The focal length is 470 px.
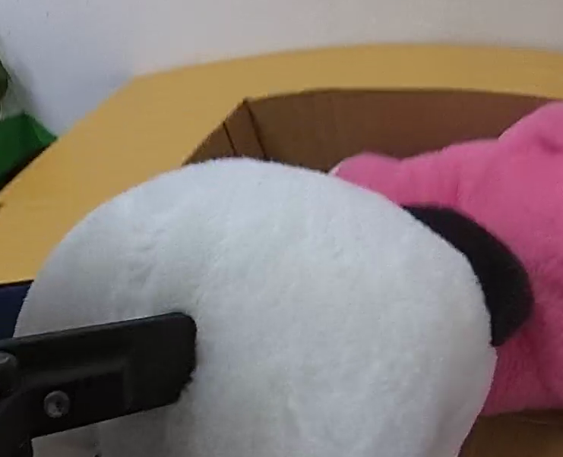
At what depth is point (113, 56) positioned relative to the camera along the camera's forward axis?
80.0 centimetres

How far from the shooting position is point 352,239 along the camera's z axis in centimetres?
10.2

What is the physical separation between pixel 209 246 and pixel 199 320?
16 millimetres

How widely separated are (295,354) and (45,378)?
48mm

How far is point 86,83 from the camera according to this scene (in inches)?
33.62

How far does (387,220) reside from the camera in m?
0.109

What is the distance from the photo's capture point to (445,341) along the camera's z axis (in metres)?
0.101

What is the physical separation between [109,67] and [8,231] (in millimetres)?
470

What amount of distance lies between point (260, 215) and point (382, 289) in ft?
0.099

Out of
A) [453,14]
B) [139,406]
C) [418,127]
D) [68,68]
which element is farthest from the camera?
[68,68]

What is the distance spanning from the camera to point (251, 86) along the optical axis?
23.84 inches

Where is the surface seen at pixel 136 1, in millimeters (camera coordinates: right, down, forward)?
(-233, -398, 713)

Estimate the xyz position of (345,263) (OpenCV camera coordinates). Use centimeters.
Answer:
(1.3, 0.7, 9.9)

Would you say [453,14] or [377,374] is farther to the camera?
[453,14]

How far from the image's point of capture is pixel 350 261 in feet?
0.325

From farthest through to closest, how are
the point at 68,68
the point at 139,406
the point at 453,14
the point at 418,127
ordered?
the point at 68,68 → the point at 453,14 → the point at 418,127 → the point at 139,406

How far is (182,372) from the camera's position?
0.091 meters

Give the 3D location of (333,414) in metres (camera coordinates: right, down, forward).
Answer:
(0.011, 0.037, 0.090)

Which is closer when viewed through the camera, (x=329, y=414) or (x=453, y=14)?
(x=329, y=414)

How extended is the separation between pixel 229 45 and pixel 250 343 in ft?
2.374

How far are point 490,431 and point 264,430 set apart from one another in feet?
0.471

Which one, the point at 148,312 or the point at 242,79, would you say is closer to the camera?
the point at 148,312

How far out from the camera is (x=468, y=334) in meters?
0.107
